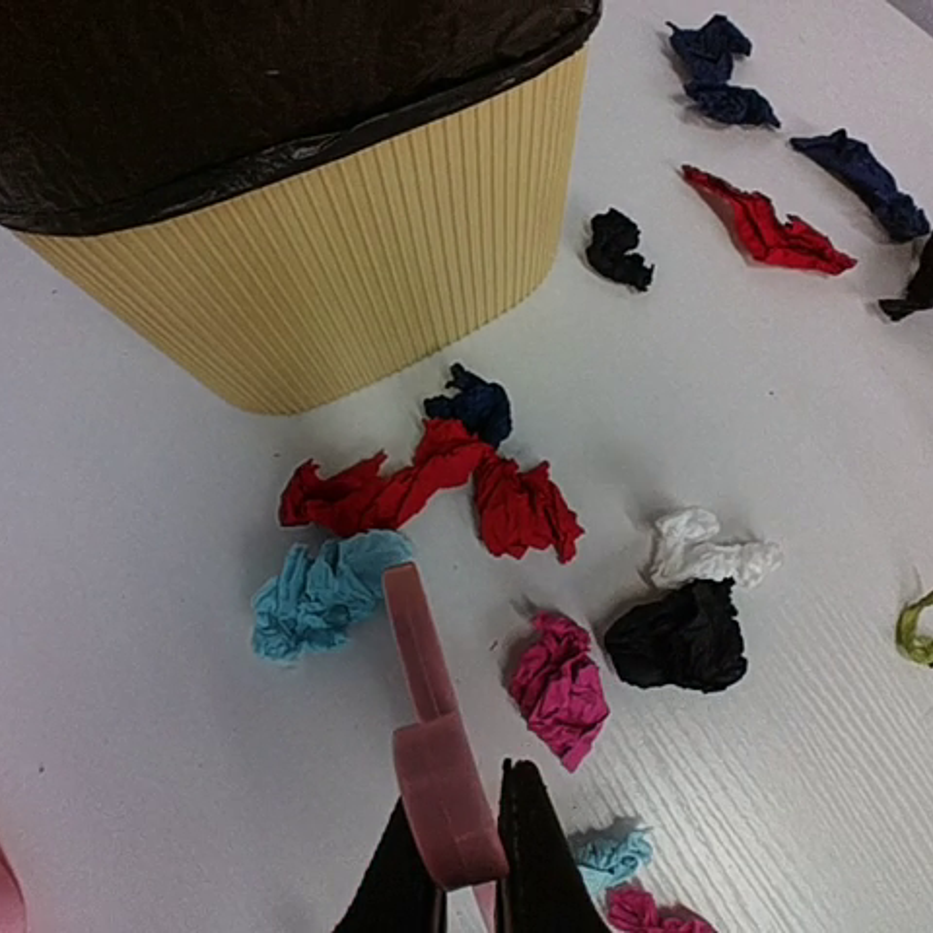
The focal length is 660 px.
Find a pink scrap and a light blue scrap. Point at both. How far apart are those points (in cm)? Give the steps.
Pink scrap: pixel (556, 681), depth ≈ 23.4 cm
Light blue scrap: pixel (323, 593), depth ≈ 25.3 cm
Difference across the image ≈ 9.4 cm
Depth difference = 25.3 - 23.4 = 1.9 cm
Total distance = √(difference across the image² + depth difference²) = √(9.4² + 1.9²) = 9.6 cm
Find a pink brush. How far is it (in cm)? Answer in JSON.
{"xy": [448, 811], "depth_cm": 6.9}
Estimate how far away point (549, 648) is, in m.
0.243
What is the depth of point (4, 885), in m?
0.225
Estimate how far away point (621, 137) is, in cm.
34.2
